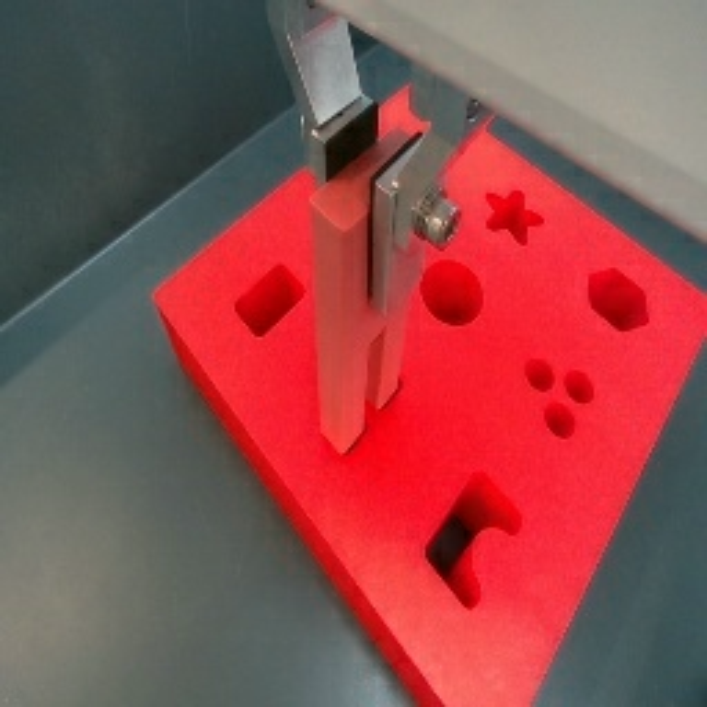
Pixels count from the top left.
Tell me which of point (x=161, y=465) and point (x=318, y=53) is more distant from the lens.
point (x=161, y=465)
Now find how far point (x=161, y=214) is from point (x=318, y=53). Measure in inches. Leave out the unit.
10.0
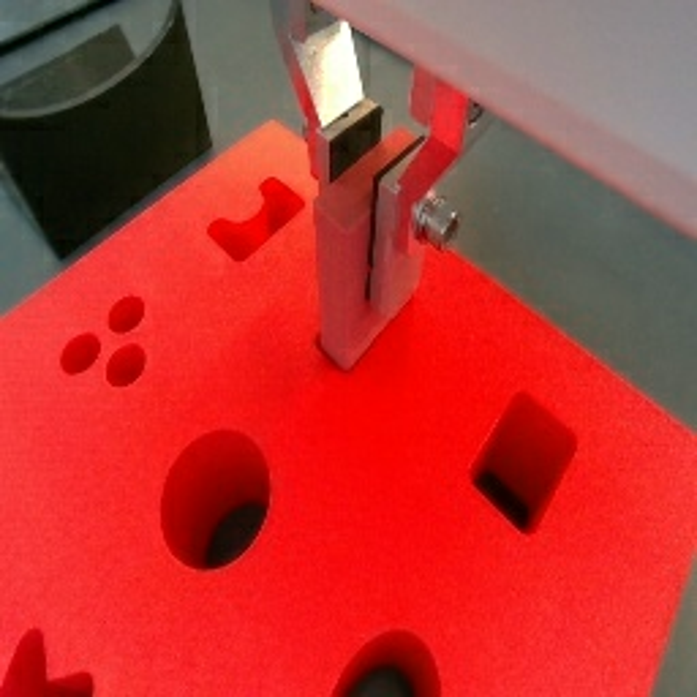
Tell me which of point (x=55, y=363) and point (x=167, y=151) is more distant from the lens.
point (x=167, y=151)
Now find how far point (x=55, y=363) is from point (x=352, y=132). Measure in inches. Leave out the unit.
5.1
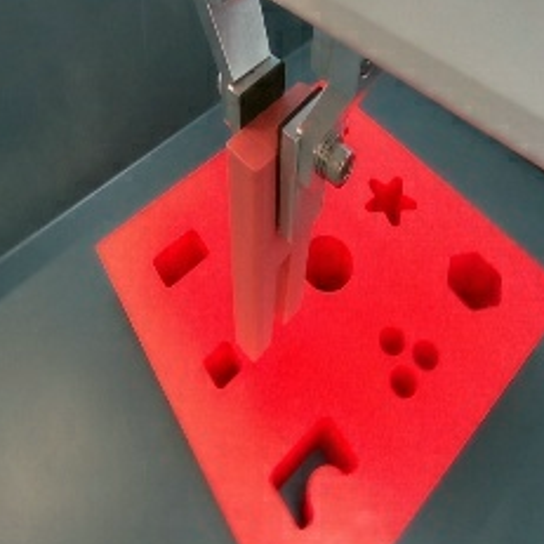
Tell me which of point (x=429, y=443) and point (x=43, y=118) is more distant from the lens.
point (x=43, y=118)
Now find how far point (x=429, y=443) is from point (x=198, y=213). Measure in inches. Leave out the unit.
7.4
